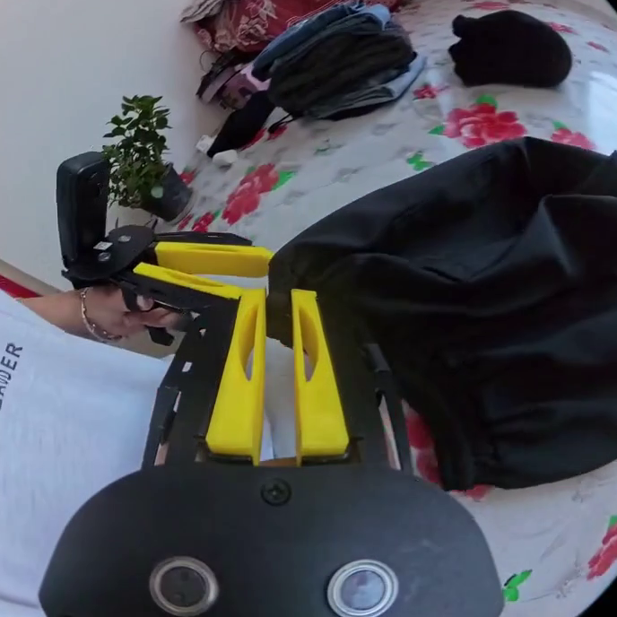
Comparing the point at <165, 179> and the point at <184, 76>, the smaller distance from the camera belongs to the point at <165, 179>.
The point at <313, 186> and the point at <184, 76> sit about 135.7 centimeters from each other.
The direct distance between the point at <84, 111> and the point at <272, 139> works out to 110.5 centimeters.
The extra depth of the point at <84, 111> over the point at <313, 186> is 18.2 centimeters.
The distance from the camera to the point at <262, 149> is 79.8 centimeters.
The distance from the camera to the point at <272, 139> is 78.4 centimeters.
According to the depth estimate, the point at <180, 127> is 114.0 centimeters from the camera.
